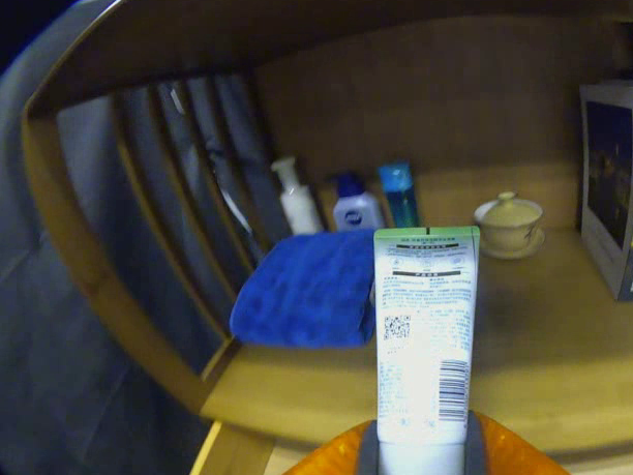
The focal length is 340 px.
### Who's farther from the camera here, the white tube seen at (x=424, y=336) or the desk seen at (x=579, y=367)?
The desk.

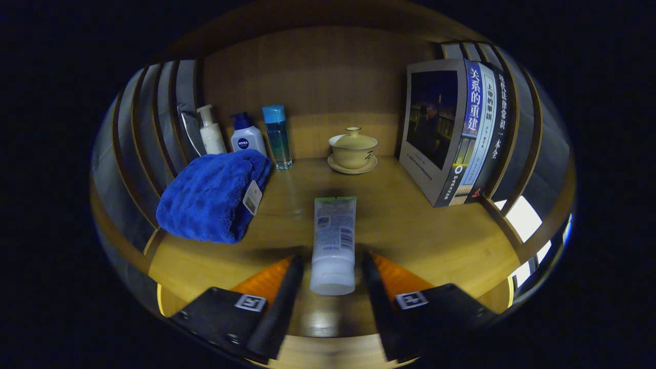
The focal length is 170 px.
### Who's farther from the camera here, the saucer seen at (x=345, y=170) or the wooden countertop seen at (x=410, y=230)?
The saucer.

